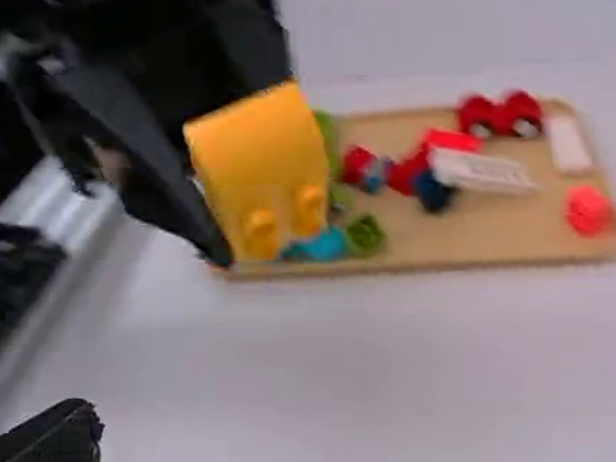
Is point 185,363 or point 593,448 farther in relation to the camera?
point 185,363

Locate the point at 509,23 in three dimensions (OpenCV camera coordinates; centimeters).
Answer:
(26.7, -27.5, 71.9)

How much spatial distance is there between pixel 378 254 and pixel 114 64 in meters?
0.346

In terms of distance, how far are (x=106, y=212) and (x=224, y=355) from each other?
0.743 feet

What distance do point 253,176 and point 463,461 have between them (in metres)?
0.285

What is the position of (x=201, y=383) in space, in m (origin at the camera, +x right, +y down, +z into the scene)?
(-0.080, 0.116, 0.445)

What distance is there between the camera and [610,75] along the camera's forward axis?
67.7 cm

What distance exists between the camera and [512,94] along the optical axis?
623 millimetres

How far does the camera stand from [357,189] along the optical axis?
0.590 meters

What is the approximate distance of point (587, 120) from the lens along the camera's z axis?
0.611 metres

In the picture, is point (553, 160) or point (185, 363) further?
point (553, 160)

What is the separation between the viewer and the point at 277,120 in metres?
0.144

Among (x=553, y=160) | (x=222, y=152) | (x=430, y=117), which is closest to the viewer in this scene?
(x=222, y=152)

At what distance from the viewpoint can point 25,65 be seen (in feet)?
0.669

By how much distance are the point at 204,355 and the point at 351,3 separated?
50.2cm

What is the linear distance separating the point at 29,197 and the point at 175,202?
20.67 inches

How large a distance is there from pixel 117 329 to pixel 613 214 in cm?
44.7

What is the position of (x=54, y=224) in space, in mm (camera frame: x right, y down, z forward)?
(-249, -7, 585)

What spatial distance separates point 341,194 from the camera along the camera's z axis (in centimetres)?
57.9

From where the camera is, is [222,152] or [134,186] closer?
[222,152]

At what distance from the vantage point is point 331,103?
29.83 inches

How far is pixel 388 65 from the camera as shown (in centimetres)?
78.3

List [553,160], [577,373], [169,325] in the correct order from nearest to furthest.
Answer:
1. [577,373]
2. [169,325]
3. [553,160]
